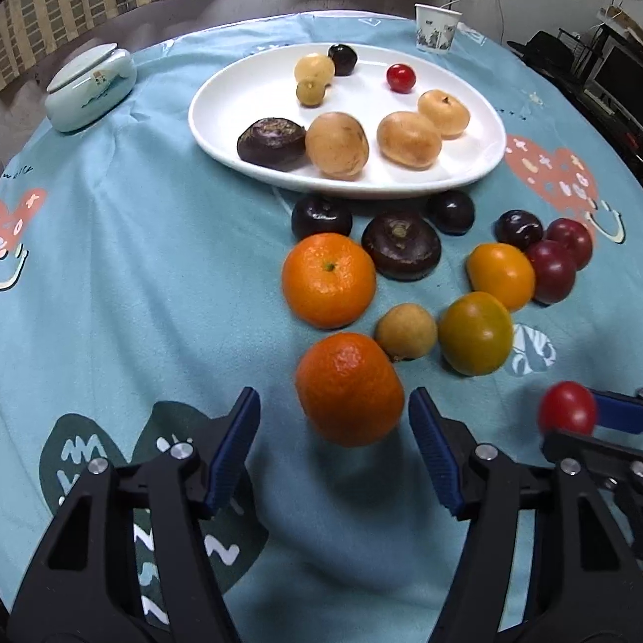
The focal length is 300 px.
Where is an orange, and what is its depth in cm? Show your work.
Pixel: (351, 396)
Edge pixels: (305, 413), (393, 368)
Size in pixels = √((393 − 305)² + (413 − 368)²) = 99 px
Real size ≈ 3.8 cm
Distance = focal length × real size ÷ size in pixels = 300 × 3.8 ÷ 99 = 11.5 cm
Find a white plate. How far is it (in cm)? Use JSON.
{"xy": [255, 88], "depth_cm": 22.3}
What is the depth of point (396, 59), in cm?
23.7
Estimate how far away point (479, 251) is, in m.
0.152
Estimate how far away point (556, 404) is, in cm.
10.1
